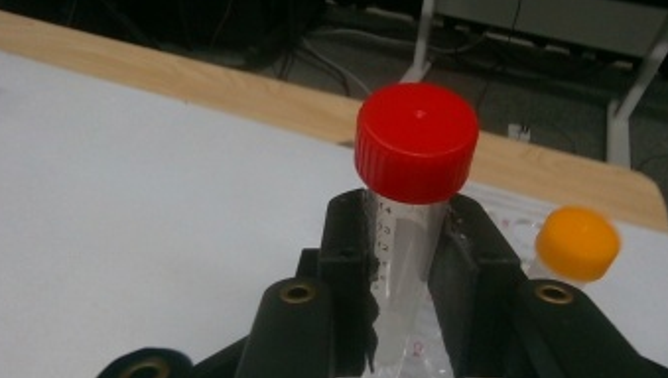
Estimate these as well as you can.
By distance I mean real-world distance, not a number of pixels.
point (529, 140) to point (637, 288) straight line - 127.4 cm
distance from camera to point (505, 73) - 173.8 cm
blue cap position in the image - no blue cap in view
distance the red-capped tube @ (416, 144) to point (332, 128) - 34.0 cm
